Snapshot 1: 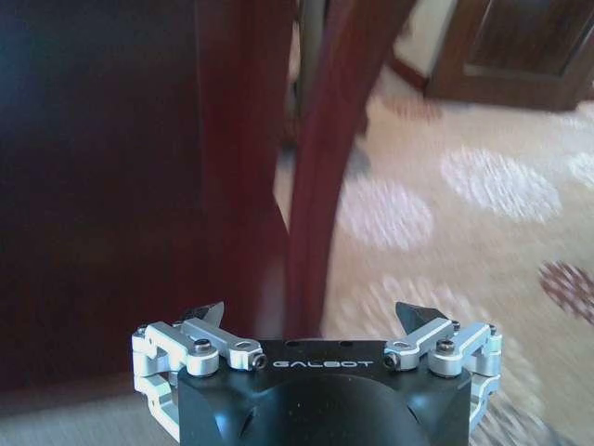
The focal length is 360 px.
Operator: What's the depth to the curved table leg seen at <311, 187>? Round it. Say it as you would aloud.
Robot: forty-seven centimetres
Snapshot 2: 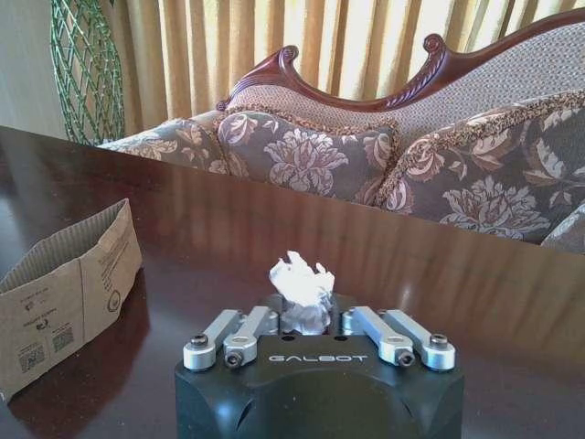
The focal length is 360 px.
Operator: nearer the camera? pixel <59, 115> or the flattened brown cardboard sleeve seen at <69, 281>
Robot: the flattened brown cardboard sleeve seen at <69, 281>
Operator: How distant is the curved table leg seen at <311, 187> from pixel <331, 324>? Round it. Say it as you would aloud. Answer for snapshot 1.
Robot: thirty-nine centimetres
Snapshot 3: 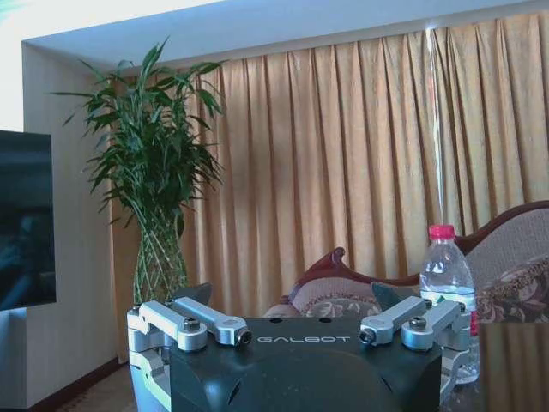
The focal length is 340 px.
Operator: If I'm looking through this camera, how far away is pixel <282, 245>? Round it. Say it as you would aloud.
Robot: two hundred forty-seven centimetres
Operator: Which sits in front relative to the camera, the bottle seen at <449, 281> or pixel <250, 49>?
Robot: the bottle seen at <449, 281>
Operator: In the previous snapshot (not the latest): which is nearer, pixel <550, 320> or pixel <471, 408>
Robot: pixel <471, 408>
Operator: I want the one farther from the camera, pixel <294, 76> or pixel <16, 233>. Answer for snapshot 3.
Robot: pixel <294, 76>
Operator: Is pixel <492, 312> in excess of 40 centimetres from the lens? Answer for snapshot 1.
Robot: yes
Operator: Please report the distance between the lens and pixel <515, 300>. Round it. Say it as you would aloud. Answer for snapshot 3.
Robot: one hundred forty-three centimetres
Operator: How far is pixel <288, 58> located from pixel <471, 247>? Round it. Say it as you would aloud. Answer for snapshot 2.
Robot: one hundred thirty-nine centimetres
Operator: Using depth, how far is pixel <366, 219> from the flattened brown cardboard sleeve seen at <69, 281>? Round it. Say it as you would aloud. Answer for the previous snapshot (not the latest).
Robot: twenty-five centimetres
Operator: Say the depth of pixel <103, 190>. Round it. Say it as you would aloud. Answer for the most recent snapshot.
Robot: two hundred fifty-seven centimetres
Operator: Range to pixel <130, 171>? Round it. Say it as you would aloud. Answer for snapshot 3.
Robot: one hundred eighty-one centimetres
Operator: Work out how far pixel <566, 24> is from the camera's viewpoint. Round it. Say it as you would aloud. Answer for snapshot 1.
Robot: one hundred sixty centimetres
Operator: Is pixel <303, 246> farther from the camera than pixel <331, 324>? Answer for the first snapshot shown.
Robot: no
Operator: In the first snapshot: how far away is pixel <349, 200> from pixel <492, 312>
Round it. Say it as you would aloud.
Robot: forty-seven centimetres
